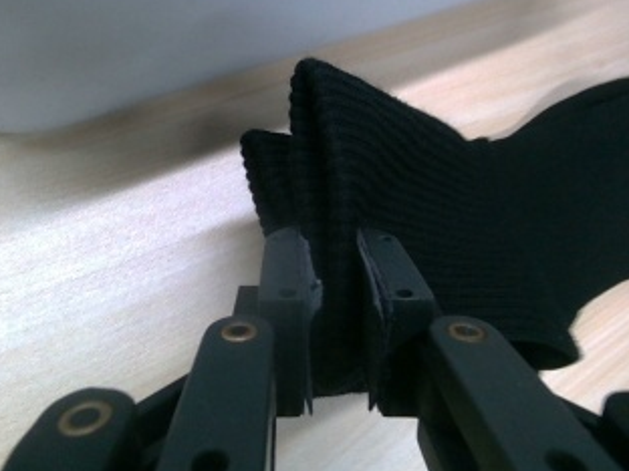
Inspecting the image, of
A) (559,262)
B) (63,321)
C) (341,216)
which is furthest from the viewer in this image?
(559,262)

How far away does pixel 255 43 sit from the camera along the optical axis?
0.149 m

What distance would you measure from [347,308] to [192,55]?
0.095 m

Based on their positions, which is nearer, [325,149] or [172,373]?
[325,149]

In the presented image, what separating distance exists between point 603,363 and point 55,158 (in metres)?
0.240

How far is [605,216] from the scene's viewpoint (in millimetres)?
204

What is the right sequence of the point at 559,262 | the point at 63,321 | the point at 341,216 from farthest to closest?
1. the point at 559,262
2. the point at 63,321
3. the point at 341,216

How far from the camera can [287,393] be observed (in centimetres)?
7.7

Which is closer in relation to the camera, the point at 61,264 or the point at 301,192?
the point at 301,192

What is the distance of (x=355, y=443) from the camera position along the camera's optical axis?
6.12 inches

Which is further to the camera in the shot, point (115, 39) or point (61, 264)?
point (61, 264)

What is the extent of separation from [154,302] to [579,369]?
182 mm

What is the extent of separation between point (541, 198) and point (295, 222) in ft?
0.428

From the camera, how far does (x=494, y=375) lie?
62 millimetres

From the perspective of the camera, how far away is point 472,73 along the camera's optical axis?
0.211 meters

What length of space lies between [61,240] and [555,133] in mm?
211

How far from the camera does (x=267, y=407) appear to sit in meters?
0.055

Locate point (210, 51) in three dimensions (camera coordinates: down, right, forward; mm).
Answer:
(-60, -34, 140)

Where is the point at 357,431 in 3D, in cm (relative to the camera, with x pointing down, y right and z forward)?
(7.0, 1.5, 15.7)

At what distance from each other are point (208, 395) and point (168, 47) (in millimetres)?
106

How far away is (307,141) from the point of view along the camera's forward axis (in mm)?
117

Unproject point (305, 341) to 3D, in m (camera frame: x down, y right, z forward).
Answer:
(0.018, -0.002, 0.076)

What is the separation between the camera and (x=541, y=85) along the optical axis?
0.225m
